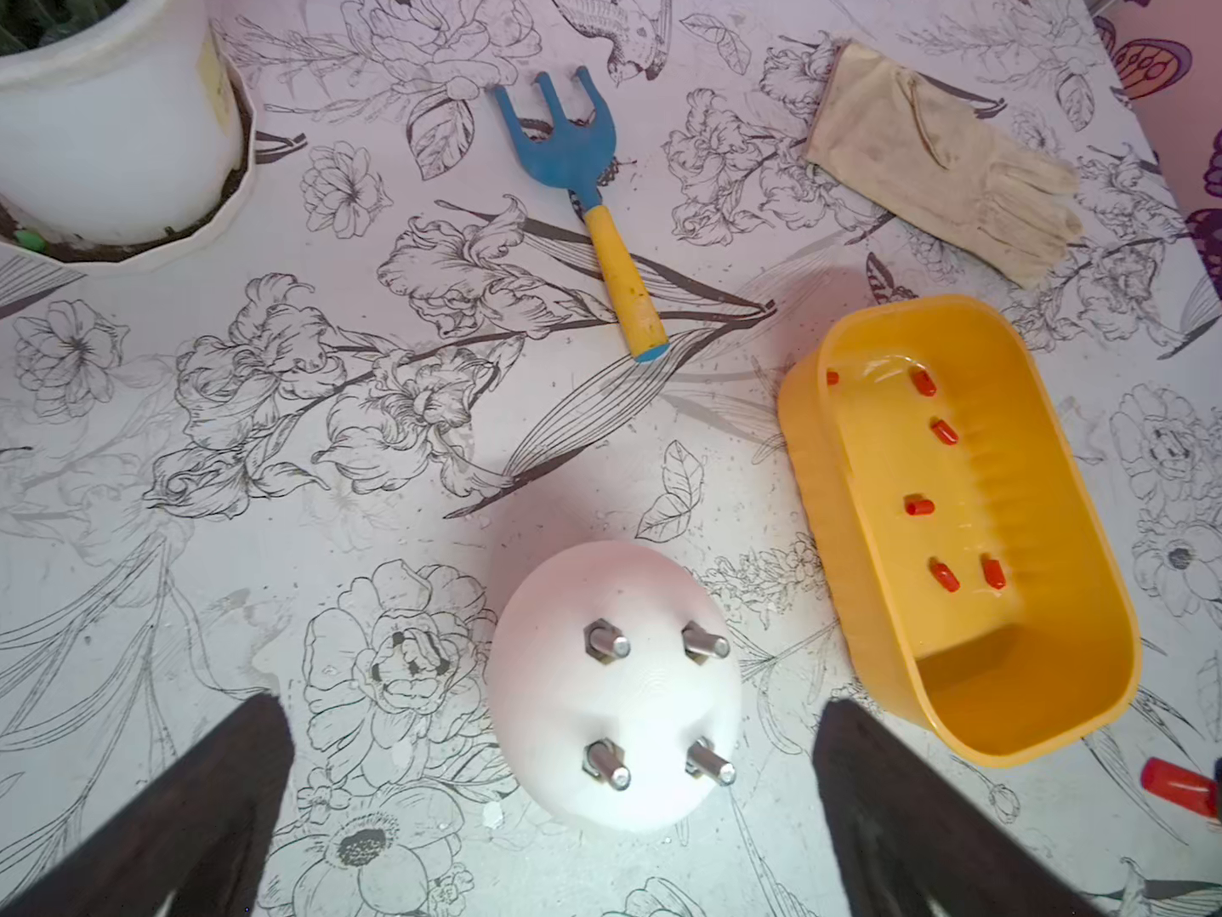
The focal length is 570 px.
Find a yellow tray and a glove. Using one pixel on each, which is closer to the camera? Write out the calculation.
Yellow tray: pixel (1011, 666), depth: about 37.6 cm
Glove: pixel (898, 138), depth: about 48.4 cm
Comparison: 37.6 < 48.4
Closer to the camera: yellow tray
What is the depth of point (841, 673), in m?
0.363
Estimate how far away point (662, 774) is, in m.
0.218
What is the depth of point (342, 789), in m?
0.292
